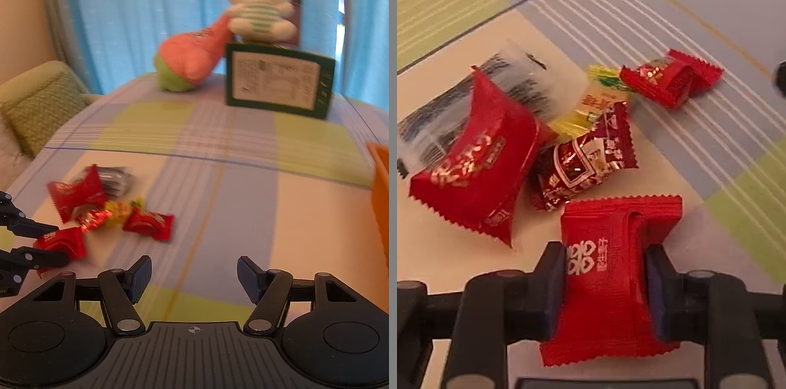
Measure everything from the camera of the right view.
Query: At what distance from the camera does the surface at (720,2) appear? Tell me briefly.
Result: Approximately 25.6 centimetres.
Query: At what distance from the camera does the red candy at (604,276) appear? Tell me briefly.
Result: Approximately 14.2 centimetres.
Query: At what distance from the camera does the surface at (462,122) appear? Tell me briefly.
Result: Approximately 20.0 centimetres.
